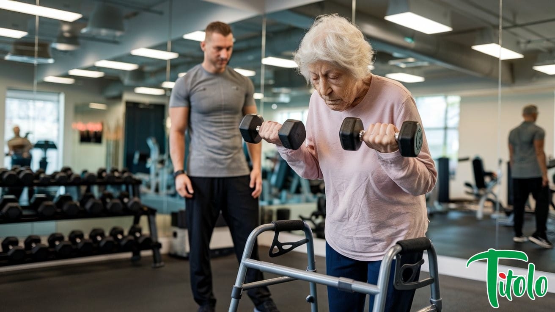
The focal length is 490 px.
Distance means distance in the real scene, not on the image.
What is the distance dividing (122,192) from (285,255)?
1480 mm

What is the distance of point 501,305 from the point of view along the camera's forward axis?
292cm

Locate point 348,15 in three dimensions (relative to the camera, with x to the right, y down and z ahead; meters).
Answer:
(0.61, -1.20, 4.19)

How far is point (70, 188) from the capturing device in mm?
3883

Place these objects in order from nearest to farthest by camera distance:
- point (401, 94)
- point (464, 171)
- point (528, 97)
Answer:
point (401, 94)
point (528, 97)
point (464, 171)

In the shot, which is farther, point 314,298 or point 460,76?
point 460,76

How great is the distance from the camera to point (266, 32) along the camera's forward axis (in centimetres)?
481

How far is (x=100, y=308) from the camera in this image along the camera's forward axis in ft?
8.92

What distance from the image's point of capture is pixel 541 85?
3.38 metres

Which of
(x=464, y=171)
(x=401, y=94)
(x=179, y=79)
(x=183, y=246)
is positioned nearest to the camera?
(x=401, y=94)

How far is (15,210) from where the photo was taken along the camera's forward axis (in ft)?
10.7

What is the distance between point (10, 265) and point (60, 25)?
1.82 metres

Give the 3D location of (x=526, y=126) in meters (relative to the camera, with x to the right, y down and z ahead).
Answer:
(1.74, -0.21, 3.44)

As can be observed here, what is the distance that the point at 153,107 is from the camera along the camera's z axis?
14.9ft

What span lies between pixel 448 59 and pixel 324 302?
2.11 m

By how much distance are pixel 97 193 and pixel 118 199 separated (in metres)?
0.34

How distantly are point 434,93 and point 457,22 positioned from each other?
2.06ft

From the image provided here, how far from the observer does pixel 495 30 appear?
351 cm

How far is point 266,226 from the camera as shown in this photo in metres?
1.41

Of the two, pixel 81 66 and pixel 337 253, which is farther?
pixel 81 66

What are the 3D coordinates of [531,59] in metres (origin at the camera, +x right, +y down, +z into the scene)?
(1.76, -0.67, 3.40)

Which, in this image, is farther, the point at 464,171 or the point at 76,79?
the point at 464,171

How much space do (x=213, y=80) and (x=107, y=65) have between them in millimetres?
2097
